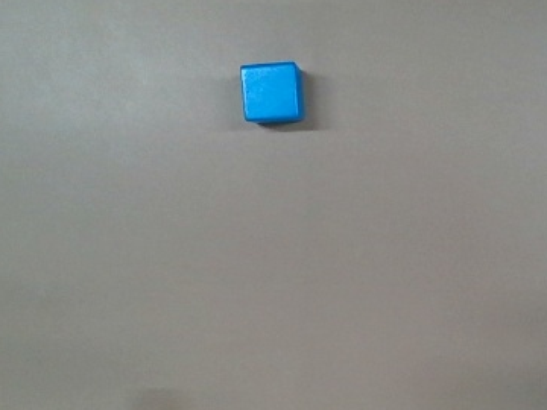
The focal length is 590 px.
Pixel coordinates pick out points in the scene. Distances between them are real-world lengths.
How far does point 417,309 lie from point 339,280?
3.32 inches

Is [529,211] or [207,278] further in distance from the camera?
[207,278]

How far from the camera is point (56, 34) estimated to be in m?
0.616

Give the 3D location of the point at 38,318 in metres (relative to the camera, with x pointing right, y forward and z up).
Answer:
(-0.249, 0.649, -0.122)

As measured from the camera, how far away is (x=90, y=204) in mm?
627

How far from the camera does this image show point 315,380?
0.605 meters

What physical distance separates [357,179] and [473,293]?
16.3 centimetres

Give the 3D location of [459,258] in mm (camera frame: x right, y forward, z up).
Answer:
(186, 569, -54)

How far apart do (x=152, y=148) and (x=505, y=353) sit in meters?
0.413

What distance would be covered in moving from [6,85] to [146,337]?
290 mm

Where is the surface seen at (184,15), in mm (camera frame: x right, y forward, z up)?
(-83, 593, 180)

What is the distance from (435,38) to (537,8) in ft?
0.319

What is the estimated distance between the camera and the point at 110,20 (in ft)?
1.986

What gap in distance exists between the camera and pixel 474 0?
1.790ft

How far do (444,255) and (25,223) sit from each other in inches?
17.04

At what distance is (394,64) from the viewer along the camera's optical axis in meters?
0.563

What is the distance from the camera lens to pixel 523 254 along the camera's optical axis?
0.558m

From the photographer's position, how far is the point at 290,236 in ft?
1.953

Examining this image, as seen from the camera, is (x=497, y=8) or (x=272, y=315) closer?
(x=497, y=8)

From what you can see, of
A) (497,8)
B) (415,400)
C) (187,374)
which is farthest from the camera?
(187,374)

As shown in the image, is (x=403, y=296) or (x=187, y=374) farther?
(x=187, y=374)

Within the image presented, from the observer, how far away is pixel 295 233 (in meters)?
0.594

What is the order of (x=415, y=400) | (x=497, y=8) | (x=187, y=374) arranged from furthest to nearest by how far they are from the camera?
(x=187, y=374) → (x=415, y=400) → (x=497, y=8)
